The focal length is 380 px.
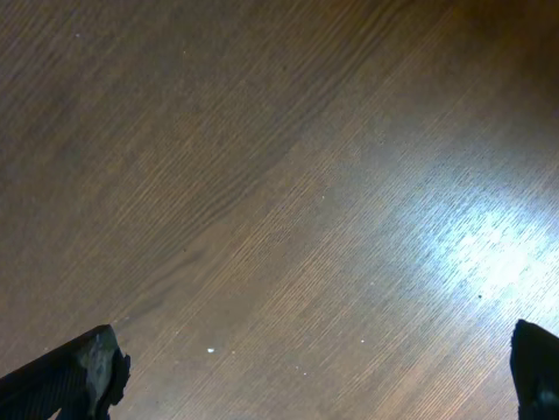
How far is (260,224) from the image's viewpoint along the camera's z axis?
12.34 inches

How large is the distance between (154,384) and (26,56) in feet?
0.906

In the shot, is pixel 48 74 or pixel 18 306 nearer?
pixel 48 74

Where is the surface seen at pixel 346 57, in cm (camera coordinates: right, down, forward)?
(5.4, -12.1, 29.7)

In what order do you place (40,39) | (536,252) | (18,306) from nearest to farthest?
(40,39) → (18,306) → (536,252)

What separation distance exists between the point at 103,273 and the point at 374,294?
0.228 metres

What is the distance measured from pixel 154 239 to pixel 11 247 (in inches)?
4.27

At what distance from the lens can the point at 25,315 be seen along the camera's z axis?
31.3cm

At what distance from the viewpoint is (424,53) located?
30.0 cm

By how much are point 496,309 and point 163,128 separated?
0.334 meters

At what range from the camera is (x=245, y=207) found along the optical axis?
31.0 cm

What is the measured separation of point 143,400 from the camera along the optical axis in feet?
1.087

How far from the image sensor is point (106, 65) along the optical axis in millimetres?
287

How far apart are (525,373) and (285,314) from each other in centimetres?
25.5

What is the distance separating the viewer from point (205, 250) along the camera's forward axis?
1.030 ft

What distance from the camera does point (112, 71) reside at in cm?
28.8

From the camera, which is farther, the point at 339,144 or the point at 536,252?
the point at 536,252

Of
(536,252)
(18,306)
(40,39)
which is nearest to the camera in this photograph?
(40,39)

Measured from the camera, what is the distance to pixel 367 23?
29.4 centimetres

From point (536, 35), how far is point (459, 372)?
0.308m

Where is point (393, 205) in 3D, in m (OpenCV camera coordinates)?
(0.097, -0.003, 0.318)

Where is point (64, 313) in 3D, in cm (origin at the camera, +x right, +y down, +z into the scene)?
(-17.3, 8.4, 31.5)

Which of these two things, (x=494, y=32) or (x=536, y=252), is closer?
(x=494, y=32)
